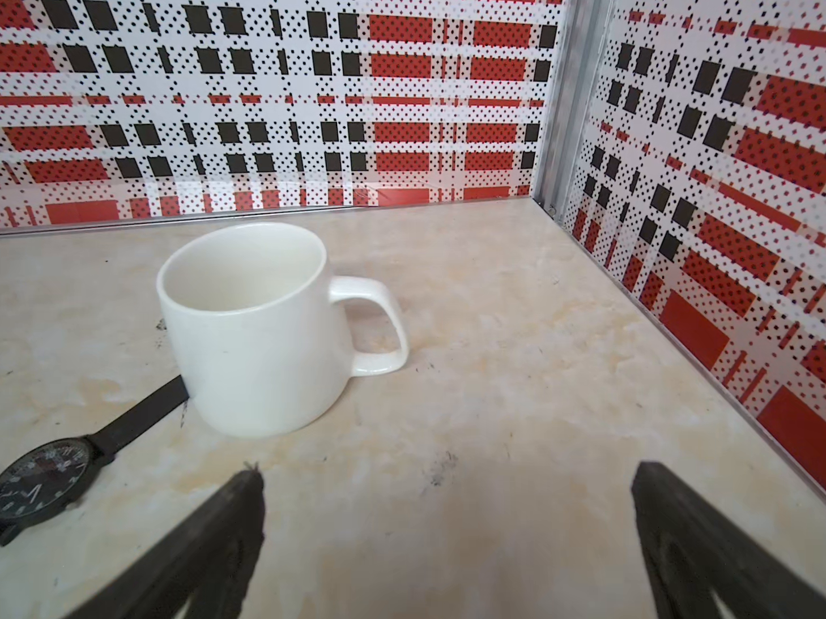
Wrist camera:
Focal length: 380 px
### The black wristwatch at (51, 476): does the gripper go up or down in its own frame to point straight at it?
down

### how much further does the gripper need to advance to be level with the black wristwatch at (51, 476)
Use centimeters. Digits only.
6.9

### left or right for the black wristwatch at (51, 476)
left

